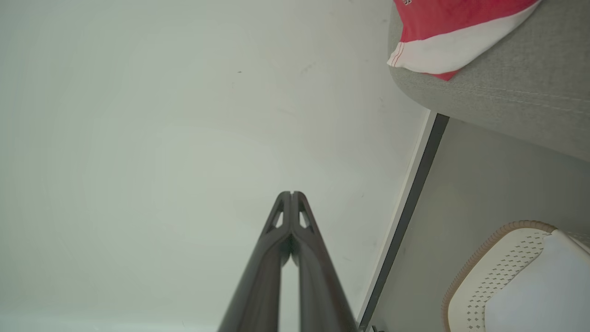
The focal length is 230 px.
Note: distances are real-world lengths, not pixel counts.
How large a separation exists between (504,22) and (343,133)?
48.2 cm

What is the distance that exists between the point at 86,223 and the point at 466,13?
3.394 ft

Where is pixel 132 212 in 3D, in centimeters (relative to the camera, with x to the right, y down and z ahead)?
(-52.2, 9.4, 71.8)

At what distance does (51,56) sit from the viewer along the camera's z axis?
0.529 meters

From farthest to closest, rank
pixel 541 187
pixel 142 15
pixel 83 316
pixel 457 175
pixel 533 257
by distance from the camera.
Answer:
pixel 83 316
pixel 457 175
pixel 142 15
pixel 541 187
pixel 533 257

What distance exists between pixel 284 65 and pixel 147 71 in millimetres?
343

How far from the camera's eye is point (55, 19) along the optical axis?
19.57 inches

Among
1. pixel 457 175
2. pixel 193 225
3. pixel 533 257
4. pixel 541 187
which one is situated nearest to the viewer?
pixel 533 257

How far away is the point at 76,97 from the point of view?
573 millimetres

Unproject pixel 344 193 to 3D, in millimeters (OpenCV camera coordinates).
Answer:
(158, 31, 704)

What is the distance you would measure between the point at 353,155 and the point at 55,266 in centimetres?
115.3

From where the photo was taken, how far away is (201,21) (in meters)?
0.511

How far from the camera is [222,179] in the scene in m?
0.676

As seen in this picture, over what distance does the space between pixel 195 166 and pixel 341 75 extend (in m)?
0.473

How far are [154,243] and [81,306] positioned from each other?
522 mm

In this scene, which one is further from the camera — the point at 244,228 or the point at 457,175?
the point at 244,228

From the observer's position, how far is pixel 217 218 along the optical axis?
73.3 cm

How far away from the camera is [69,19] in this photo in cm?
49.9

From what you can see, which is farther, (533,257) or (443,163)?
(443,163)

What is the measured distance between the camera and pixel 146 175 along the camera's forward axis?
0.667m

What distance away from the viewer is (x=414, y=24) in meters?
0.218

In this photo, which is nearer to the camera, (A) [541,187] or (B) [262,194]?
(A) [541,187]

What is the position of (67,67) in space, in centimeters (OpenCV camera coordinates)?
(-57.7, -29.8, 54.2)
